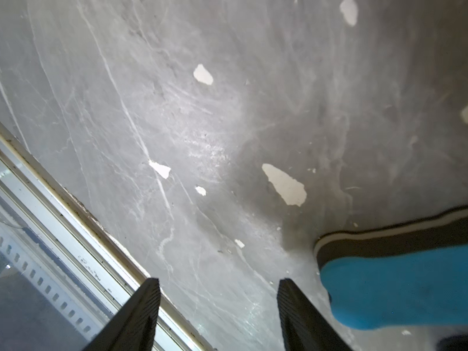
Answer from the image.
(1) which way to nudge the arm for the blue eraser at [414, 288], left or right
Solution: right
